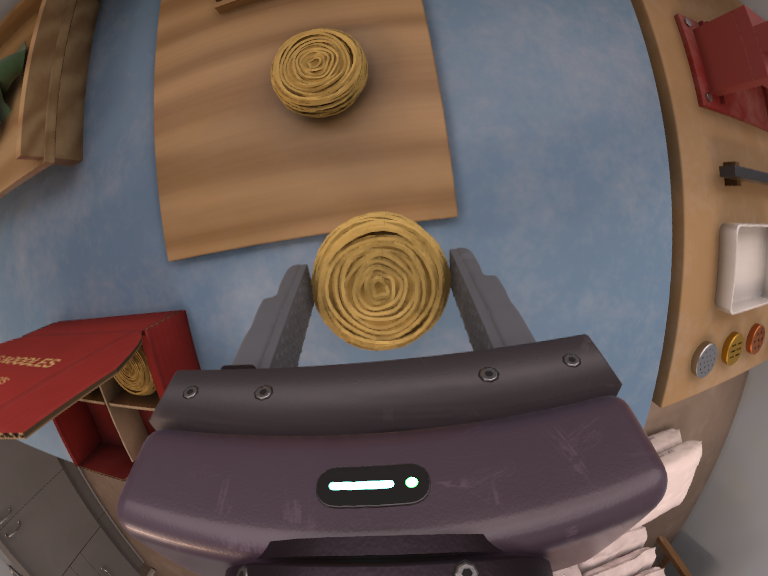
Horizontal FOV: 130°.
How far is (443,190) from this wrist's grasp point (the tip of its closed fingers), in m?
0.105

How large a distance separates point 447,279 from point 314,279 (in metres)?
0.062

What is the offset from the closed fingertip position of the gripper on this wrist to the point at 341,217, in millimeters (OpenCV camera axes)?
(-29, -44, 76)

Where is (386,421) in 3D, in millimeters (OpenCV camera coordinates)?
(0, 26, 62)

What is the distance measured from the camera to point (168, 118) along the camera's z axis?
8.72 inches

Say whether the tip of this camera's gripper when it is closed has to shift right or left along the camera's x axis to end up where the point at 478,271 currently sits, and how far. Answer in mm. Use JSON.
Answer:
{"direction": "right", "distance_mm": 41}

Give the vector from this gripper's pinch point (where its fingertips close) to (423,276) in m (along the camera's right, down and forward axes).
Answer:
(0.019, 0.002, -0.017)

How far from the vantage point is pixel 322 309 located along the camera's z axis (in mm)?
153

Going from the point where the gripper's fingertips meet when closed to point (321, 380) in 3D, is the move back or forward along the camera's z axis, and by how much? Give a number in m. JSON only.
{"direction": "back", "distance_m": 0.090}

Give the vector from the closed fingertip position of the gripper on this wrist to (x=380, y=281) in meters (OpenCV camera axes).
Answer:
(0.000, 0.004, -0.015)

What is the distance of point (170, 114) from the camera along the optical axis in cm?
22.1

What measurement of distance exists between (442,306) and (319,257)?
61 millimetres

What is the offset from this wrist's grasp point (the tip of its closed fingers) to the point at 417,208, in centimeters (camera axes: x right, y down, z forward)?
(2.6, -5.0, 7.4)

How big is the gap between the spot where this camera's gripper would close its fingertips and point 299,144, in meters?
0.132

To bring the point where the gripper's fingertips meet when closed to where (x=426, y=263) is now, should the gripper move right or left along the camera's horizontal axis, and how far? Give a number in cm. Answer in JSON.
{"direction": "right", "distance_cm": 2.0}

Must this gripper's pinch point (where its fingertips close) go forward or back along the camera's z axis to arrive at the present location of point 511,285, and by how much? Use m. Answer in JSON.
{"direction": "forward", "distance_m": 0.095}

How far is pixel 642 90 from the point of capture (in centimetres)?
21.7

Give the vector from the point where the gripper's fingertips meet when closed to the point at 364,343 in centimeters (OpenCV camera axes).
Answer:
(-0.7, 3.2, -0.8)

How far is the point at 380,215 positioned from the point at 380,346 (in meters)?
0.060

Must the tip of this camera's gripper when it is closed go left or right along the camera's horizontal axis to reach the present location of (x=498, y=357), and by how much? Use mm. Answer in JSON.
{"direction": "right", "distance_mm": 28}
